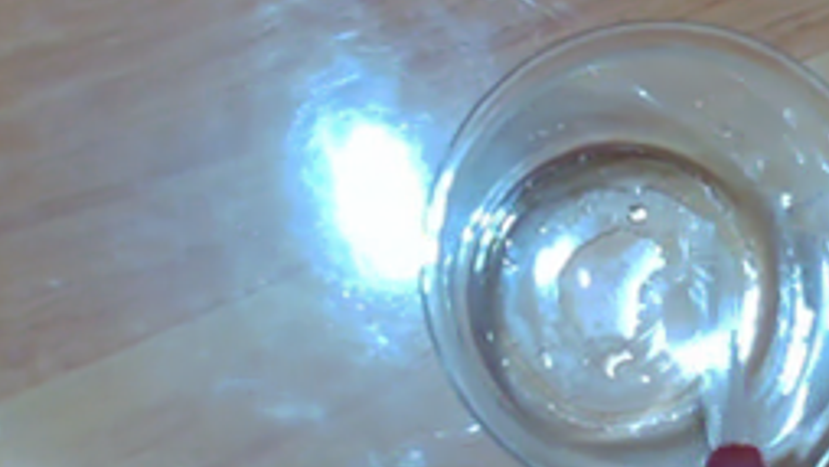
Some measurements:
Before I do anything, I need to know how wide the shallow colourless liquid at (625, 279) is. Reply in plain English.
Around 0.069 metres across.
